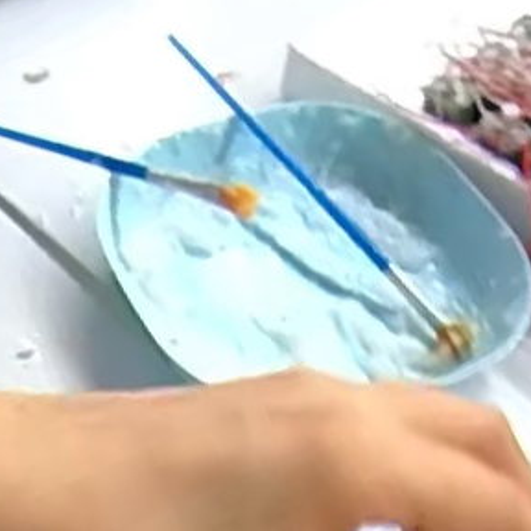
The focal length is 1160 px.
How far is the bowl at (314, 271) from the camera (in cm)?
39.7
